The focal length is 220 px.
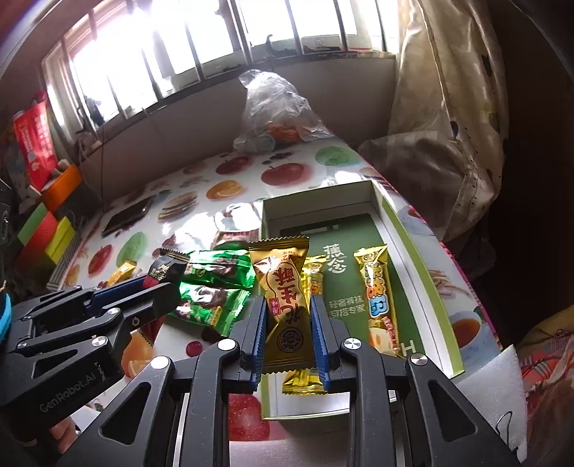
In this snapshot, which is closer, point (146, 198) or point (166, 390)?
point (166, 390)

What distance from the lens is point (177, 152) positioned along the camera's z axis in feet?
1.844

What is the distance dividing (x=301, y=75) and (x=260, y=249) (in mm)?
578

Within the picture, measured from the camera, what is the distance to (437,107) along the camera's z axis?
0.428 m

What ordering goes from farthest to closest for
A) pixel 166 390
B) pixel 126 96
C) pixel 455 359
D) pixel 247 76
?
1. pixel 126 96
2. pixel 247 76
3. pixel 455 359
4. pixel 166 390

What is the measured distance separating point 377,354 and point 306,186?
309mm

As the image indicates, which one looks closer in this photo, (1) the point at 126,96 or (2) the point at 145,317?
(2) the point at 145,317

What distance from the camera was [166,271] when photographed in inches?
4.90

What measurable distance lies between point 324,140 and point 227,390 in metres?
0.509

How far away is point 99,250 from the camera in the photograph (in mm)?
382

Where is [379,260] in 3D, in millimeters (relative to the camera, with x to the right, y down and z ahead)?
(89, 15, 196)

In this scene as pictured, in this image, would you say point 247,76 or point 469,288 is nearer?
point 469,288

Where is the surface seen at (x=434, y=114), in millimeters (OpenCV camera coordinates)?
(428, -374, 444)

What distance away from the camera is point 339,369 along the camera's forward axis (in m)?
0.070

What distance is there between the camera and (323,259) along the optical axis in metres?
0.227

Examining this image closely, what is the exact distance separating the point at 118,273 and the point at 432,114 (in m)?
0.830

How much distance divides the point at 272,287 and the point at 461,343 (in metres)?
0.178

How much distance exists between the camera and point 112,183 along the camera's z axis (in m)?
0.547

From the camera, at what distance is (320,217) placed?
283mm

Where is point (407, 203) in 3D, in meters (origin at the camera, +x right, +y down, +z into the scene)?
(0.171, -0.058, 0.275)

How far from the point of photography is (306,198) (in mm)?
277

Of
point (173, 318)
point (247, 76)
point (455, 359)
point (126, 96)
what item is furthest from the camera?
point (126, 96)

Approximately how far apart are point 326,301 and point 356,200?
149 mm
